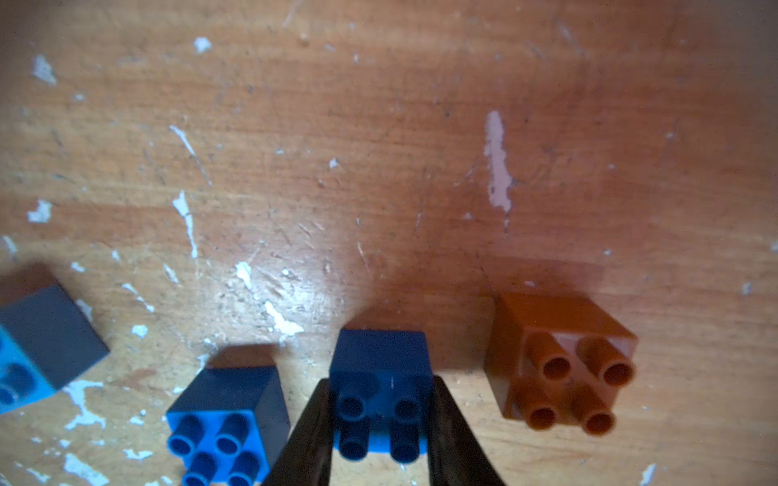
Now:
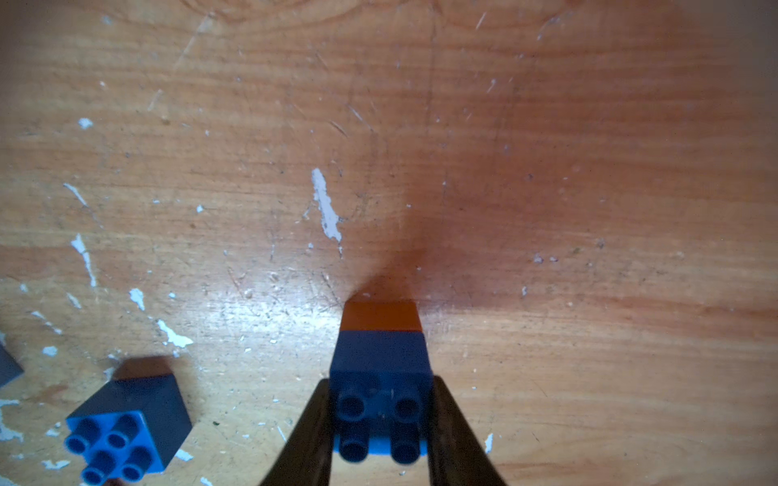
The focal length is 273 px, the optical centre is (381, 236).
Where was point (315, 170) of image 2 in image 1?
[492, 113]
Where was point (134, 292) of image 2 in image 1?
[241, 266]
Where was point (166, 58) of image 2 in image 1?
out of view
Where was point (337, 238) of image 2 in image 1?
[505, 208]
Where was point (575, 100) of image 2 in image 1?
out of view
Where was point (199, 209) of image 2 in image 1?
[333, 164]
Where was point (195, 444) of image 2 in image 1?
hidden
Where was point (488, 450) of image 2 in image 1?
[644, 482]
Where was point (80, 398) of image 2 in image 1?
[169, 386]
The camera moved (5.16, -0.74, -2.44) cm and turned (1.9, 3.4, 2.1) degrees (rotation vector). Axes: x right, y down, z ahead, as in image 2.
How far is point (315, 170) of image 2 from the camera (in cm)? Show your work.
Same point in image 1: (492, 113)
Lens distortion: small, but non-square pixels can throw off triangulation
Estimated depth ≈ 10.5 cm
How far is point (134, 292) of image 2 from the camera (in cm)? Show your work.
Same point in image 1: (241, 266)
Lens distortion: small
Without the rotation = (241, 266) rotated by (-1.9, -3.4, -2.1) degrees = (221, 282)
Shift in x = 221 − 134 = 87 px
Pixels from centre = 221 − 381 = -160 px
Depth = (focal length × move right − pixels from centre × move ahead) / shift = (273 × 5.16 − (-160) × (-2.44)) / 87 = (1408.68 − 390.4) / 87 = 1018.28 / 87 = 11.7 cm
